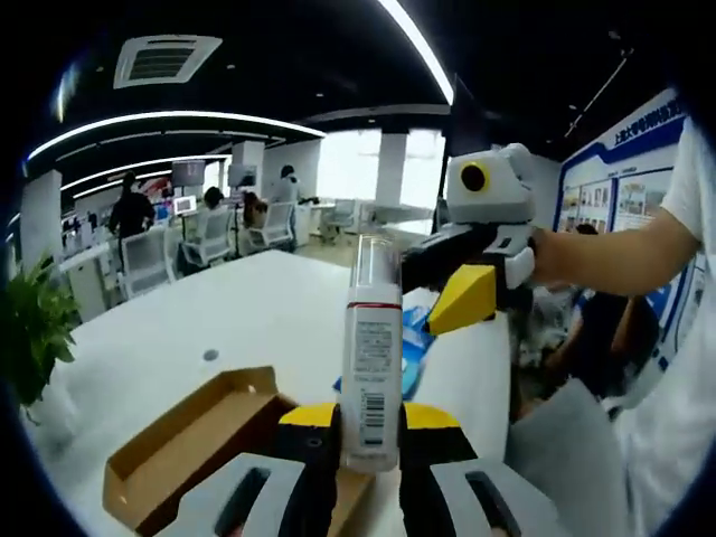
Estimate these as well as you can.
### Depth reading at the white pump bottle located at (370, 335)? Measure in cm.
10.8 cm.

### Depth reading at the point at (366, 460)? Measure in cm.
8.6 cm.

### distance from camera to the blue soft pack located at (417, 341)? Measure in cm.
50.7 cm.

### Give the depth of the point at (516, 150) relative to the camera. Measure in cm.
14.6 cm.

### Camera distance of the point at (176, 250)? Measure in cm.
207.0 cm.

### Let me know how far beyond the point at (443, 121) the point at (392, 158) sits along the viewing direction. Measure in cm.
74.6 cm.

### Depth estimate for the point at (288, 407), please. Measure in cm.
27.6 cm.

### What is the distance between the camera and the point at (337, 309)? Measure in cm.
69.5 cm.

